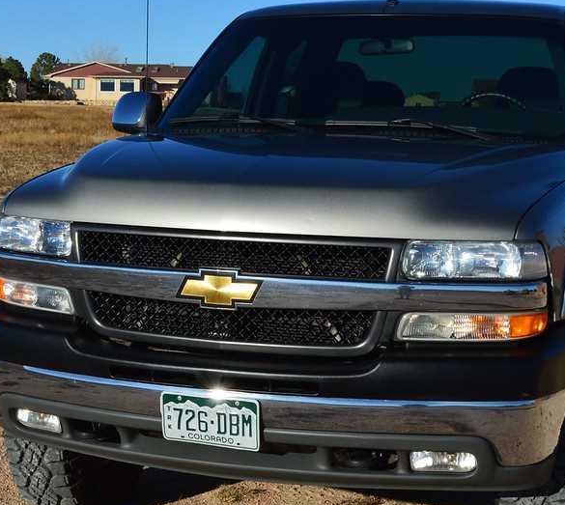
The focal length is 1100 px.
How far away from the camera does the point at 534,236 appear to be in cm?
305

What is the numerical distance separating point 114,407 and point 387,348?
2.75 ft

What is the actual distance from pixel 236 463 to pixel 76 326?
66 centimetres

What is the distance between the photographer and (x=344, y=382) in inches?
119

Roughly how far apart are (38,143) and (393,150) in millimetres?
26763

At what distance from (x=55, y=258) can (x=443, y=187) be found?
122 cm

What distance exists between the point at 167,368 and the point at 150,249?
14.2 inches

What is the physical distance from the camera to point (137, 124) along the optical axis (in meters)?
4.56

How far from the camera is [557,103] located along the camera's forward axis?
4.23 meters

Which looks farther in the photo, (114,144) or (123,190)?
(114,144)

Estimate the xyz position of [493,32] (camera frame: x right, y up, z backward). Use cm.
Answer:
(88, 92, -455)

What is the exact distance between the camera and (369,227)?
10.0 feet

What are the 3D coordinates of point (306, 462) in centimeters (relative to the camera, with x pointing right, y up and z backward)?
(7, -61, -319)

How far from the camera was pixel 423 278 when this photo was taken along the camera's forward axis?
303cm

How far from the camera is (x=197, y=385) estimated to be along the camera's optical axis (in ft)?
10.4

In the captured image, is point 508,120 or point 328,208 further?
point 508,120

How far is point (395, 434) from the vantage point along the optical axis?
3.03 meters

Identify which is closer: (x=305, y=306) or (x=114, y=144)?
(x=305, y=306)

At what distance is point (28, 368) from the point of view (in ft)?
11.2

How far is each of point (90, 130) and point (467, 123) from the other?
120 feet

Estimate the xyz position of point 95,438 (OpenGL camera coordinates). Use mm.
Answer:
(-583, -581, -3451)
